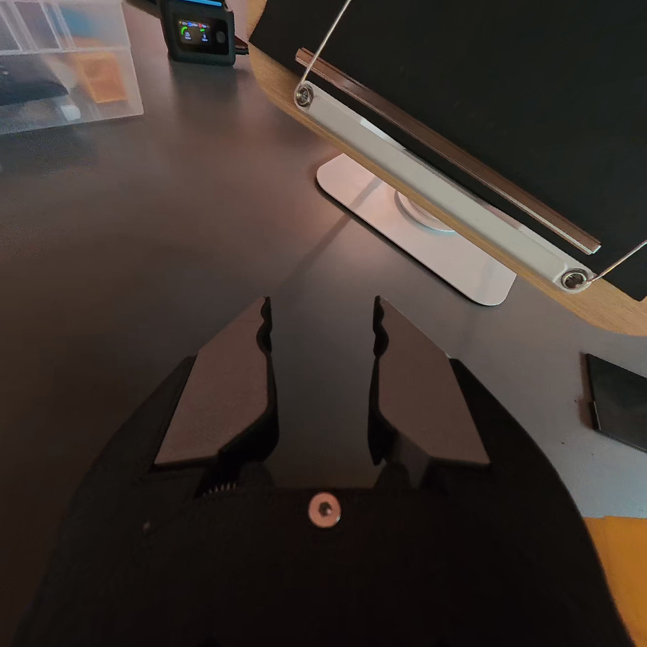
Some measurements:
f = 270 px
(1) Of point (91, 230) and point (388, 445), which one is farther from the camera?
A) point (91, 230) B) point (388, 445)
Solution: A) point (91, 230)
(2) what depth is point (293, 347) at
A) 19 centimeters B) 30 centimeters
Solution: A) 19 centimeters
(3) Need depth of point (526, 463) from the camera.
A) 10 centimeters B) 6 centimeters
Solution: B) 6 centimeters
